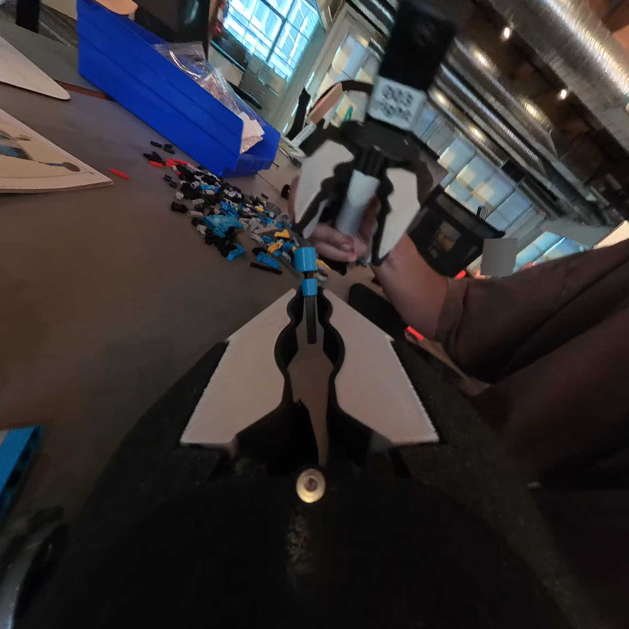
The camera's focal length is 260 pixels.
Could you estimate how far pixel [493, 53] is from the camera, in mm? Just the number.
3719
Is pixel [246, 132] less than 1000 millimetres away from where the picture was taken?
Yes.
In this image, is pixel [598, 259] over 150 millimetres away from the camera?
Yes.
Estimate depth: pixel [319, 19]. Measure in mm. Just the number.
4945
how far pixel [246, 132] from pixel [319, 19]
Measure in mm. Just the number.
6850
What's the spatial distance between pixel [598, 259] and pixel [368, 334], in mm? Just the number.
380
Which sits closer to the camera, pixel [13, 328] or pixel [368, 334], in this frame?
pixel [368, 334]
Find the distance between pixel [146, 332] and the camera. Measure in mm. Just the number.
184
